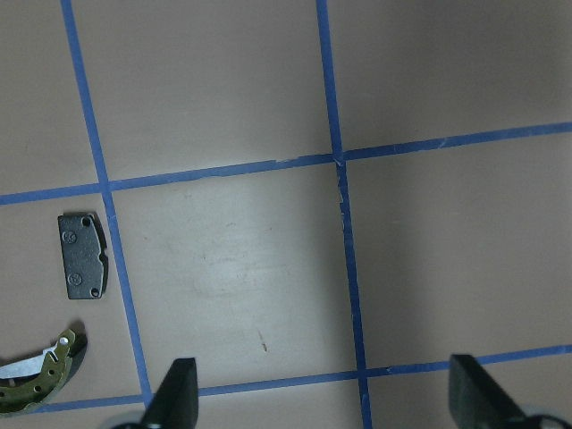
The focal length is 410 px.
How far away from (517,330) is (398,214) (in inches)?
7.30

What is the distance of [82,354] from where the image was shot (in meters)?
0.45

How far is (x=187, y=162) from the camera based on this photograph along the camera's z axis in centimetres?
41.8

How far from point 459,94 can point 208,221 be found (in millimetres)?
280

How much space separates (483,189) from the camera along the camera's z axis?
420 mm

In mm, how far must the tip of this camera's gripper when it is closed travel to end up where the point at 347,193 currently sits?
278

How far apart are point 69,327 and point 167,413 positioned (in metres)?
0.40

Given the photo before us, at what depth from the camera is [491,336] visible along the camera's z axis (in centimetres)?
44.9

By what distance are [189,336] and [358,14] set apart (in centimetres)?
37.1

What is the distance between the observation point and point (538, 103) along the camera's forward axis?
0.41m

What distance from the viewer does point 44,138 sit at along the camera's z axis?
0.41m

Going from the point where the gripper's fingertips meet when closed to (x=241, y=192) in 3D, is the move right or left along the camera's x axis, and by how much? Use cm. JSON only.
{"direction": "left", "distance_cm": 6.0}

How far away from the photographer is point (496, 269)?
0.44 meters

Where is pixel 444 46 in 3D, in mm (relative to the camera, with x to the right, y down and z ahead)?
(150, -162, 396)

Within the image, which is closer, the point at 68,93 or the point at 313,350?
the point at 68,93

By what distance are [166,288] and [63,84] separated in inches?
8.99

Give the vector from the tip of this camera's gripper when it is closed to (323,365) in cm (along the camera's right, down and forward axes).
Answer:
(2.7, 10.7, 29.7)

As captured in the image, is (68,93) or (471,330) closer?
(68,93)

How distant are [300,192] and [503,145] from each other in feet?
0.68

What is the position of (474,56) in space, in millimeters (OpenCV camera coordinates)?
(179, -153, 398)

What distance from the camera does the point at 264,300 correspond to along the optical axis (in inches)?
17.48

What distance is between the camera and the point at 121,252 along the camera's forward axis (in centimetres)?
43.6

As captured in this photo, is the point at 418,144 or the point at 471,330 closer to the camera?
the point at 418,144

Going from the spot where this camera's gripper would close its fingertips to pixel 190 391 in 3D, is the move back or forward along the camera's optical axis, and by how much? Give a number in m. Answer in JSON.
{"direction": "back", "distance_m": 0.024}

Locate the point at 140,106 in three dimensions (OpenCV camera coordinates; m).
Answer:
(-0.146, -0.108, 0.409)
